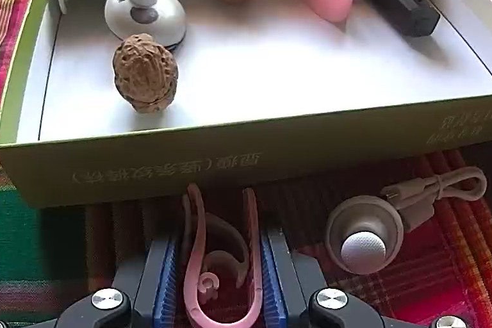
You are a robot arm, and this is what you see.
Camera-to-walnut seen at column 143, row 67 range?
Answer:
Approximately 137 millimetres.
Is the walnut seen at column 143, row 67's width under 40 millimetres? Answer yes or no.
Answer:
Yes.
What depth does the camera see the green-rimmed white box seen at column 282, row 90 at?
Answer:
Approximately 170 millimetres.
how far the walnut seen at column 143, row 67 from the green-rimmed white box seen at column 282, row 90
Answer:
Approximately 63 millimetres.
